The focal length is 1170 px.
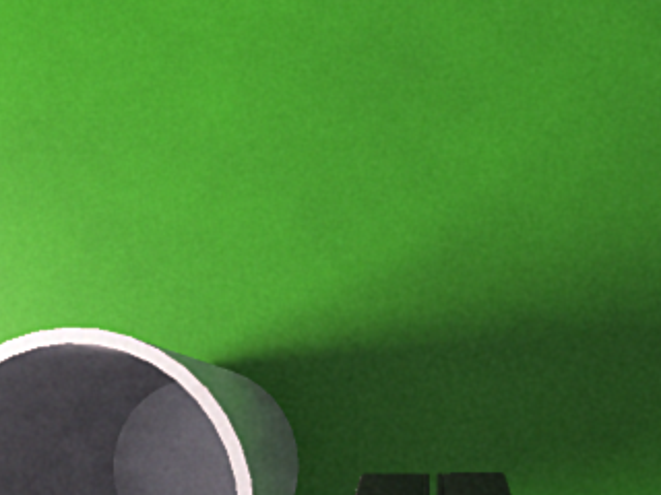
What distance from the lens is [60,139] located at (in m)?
0.335

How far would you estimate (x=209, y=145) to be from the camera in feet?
1.067

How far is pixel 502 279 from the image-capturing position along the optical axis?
30.6 centimetres

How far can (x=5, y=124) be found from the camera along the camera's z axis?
1.110 ft

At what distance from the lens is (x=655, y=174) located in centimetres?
29.8

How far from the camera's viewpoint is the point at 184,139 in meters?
0.327

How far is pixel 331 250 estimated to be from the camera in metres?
0.316
